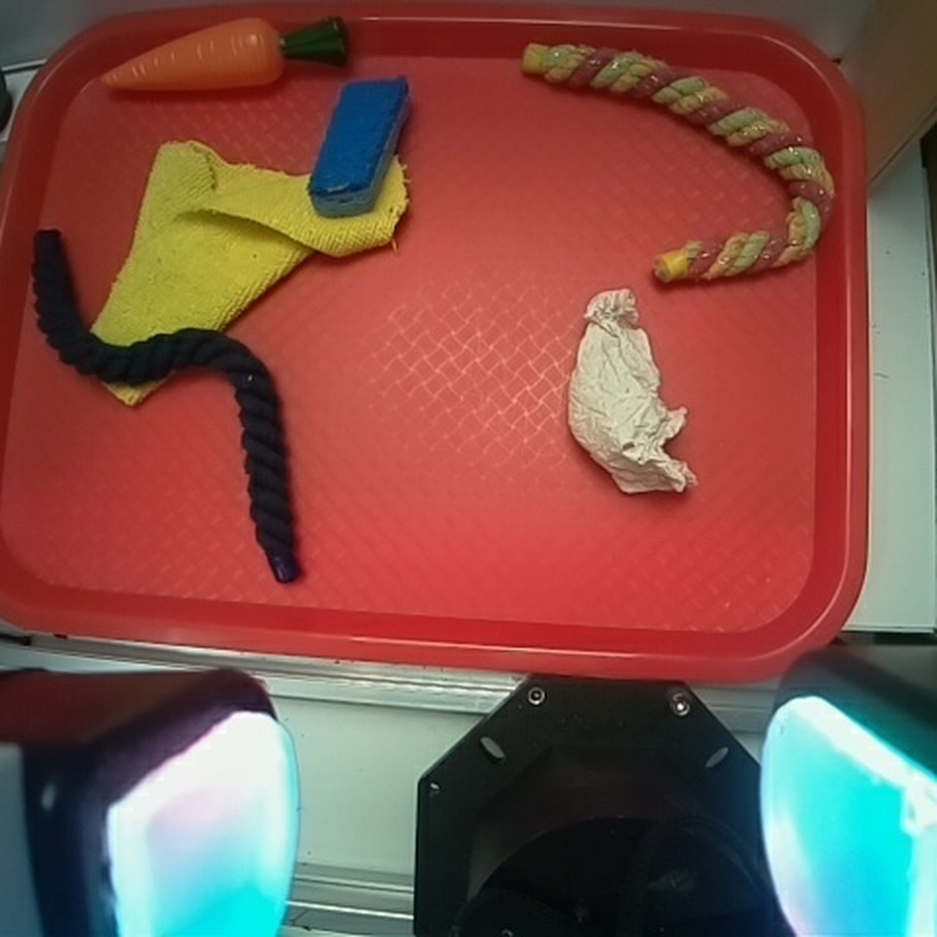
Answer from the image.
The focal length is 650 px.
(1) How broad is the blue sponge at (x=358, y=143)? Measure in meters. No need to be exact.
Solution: 0.03 meters
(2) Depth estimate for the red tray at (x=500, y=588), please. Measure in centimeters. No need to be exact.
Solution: 28 centimeters
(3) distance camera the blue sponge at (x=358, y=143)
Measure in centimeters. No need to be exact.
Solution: 27 centimeters
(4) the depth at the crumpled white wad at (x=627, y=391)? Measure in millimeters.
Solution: 251 millimeters
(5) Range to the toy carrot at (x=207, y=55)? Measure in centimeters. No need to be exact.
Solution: 29 centimeters
